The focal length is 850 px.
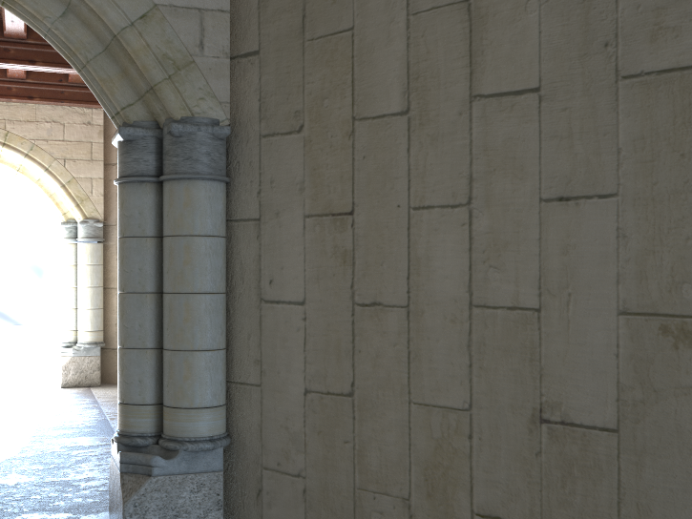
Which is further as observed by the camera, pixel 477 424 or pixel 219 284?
pixel 219 284

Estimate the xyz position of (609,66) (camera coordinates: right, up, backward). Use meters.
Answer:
(0.77, 0.56, -2.51)

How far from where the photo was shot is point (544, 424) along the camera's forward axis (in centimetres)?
261

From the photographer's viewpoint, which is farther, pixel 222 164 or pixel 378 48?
pixel 222 164

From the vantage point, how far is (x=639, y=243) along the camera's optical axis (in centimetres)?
244

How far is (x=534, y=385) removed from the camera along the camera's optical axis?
2.64 metres

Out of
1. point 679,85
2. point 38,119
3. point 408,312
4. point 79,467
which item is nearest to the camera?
point 679,85

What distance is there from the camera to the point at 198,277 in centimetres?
339

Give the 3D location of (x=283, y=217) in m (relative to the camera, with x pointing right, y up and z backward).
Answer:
(-0.25, 0.16, -3.37)

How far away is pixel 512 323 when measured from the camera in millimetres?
2693

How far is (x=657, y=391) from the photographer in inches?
94.1

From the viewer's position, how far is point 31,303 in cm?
1037

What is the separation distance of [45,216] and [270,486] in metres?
7.99

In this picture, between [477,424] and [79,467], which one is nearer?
[477,424]

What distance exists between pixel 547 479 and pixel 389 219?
1.03m

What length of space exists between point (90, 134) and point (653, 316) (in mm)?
7537

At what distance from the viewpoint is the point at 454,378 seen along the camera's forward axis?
283 cm

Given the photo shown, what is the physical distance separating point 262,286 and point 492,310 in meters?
1.07

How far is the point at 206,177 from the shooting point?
11.2 ft

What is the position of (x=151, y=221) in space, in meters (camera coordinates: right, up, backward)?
(-0.81, 0.16, -3.49)

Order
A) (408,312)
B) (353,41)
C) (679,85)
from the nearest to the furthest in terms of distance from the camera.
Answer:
1. (679,85)
2. (408,312)
3. (353,41)

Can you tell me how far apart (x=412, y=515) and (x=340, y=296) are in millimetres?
834

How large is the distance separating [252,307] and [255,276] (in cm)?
13
